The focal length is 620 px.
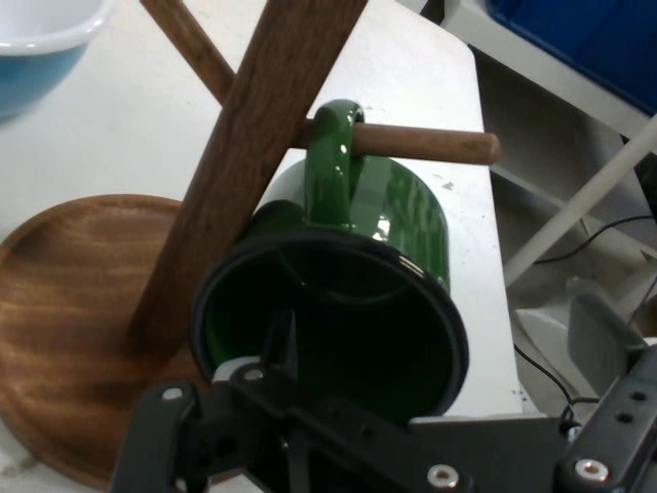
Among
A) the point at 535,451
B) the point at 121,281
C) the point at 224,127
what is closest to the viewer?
the point at 535,451

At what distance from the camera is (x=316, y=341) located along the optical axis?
27.0 cm

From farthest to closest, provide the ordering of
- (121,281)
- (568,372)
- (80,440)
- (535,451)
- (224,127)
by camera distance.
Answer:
(568,372), (121,281), (80,440), (224,127), (535,451)

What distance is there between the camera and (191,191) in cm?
21.7

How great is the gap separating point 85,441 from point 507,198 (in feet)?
5.260

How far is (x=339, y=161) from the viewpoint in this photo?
190 millimetres

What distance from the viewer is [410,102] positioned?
0.570 meters

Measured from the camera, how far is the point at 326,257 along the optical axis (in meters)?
0.274

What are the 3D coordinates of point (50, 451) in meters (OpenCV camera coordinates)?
(-0.104, 0.077, 0.234)

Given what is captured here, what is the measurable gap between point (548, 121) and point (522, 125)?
143 mm

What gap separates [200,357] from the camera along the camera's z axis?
216 mm

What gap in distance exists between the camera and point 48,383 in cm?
25.0

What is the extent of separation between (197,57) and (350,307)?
13.3 centimetres

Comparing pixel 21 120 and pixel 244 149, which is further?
pixel 21 120

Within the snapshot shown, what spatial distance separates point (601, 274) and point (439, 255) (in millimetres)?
1595

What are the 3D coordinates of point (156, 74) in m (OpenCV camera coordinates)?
(-0.116, -0.115, 0.420)

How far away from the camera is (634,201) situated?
1.513m

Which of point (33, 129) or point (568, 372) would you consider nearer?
point (33, 129)

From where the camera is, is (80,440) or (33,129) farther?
(33,129)

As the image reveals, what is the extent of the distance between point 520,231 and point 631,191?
10.89 inches

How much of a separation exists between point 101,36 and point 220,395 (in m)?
0.349

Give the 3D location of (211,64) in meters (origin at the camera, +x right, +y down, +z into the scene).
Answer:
(-0.036, -0.056, 0.194)

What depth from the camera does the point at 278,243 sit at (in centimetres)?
18.9
